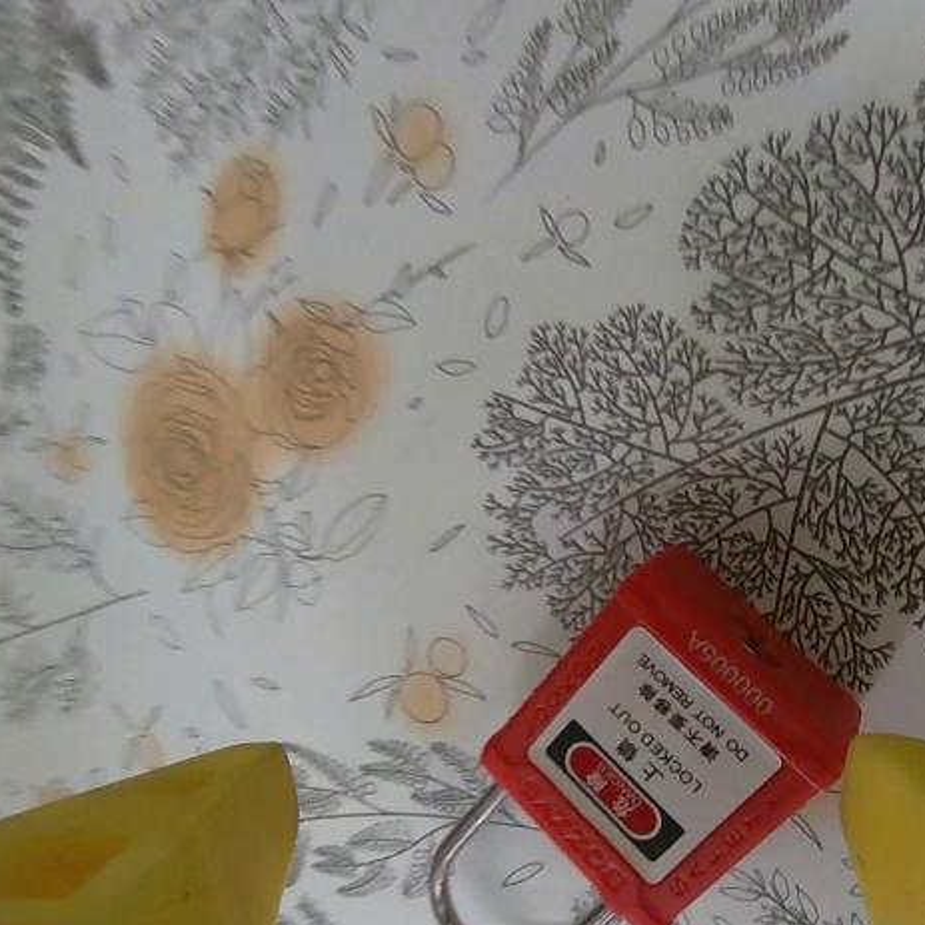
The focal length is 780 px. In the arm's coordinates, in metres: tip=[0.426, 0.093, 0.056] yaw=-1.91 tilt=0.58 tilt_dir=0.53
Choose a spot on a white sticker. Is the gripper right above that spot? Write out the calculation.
White sticker: at (648, 754)
Spot straight below the gripper: (635, 712)
Offset right in the image ≈ 0.002 m
Offset up in the image ≈ -0.006 m
Image right, in the arm's axes = (cos(yaw), sin(yaw)) = (cos(-1.91), sin(-1.91)) = (-0.333, -0.943)
Image up, in the arm's axes = (-sin(yaw), cos(yaw)) = (0.943, -0.333)
Move = offset right * image right + offset up * image up = 0.002 * (-0.333, -0.943) + (-0.006) * (0.943, -0.333) = (-0.006, 0.000) m
Goal = tip + move = (0.426, 0.093) + (-0.006, 0.000) = (0.420, 0.093) m
Length of the move = sqrt((-0.006)^2 + 0.000^2) = 0.006 m
Lined up (within 0.02 m)? 0.006 < 0.02, so yes
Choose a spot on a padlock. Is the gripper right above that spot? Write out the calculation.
Padlock: at (684, 728)
Spot straight below the gripper: (635, 712)
Offset right in the image ≈ 0.007 m
Offset up in the image ≈ -0.001 m
Image right, in the arm's axes = (cos(yaw), sin(yaw)) = (cos(-1.91), sin(-1.91)) = (-0.333, -0.943)
Image up, in the arm's axes = (-sin(yaw), cos(yaw)) = (0.943, -0.333)
Move = offset right * image right + offset up * image up = 0.007 * (-0.333, -0.943) + (-0.001) * (0.943, -0.333) = (-0.003, -0.006) m
Goal = tip + move = (0.426, 0.093) + (-0.003, -0.006) = (0.423, 0.087) m
Length of the move = sqrt((-0.003)^2 + (-0.006)^2) = 0.007 m
Lined up (within 0.02 m)? 0.007 < 0.02, so yes
